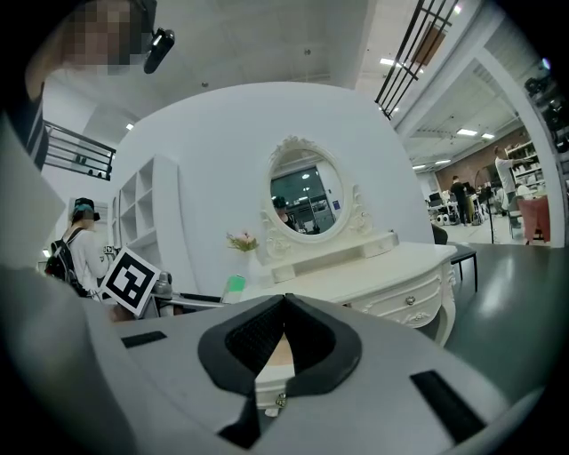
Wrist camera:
**Is it the packet at pixel x=234, y=285 or the surface at x=318, y=283 that's farther from the camera?
(A) the surface at x=318, y=283 (B) the packet at pixel x=234, y=285**
A

**Let me check the distance from the surface at x=318, y=283 to the packet at pixel x=234, y=285.
(A) 42.9 cm (B) 12.5 cm (C) 23.2 cm**
A

**The surface at x=367, y=233 or the surface at x=271, y=123, which one's closer?
(A) the surface at x=367, y=233 (B) the surface at x=271, y=123**
A

**The surface at x=405, y=286 — depth?
(A) 32.1 cm (B) 116.7 cm (C) 61.2 cm (D) 16.8 cm**
A

**Is the gap between the camera and the surface at x=341, y=140 smaller than 200 cm?
(A) Yes (B) No**
A

**If I'm looking through this camera, how far away is the surface at x=258, y=179?
(A) 363.2 cm (B) 83.7 cm (C) 174.3 cm**
B

**Next, the distance between the surface at x=405, y=286 and the surface at x=180, y=287.
(A) 120.6 cm (B) 238.9 cm (C) 473.3 cm**
A

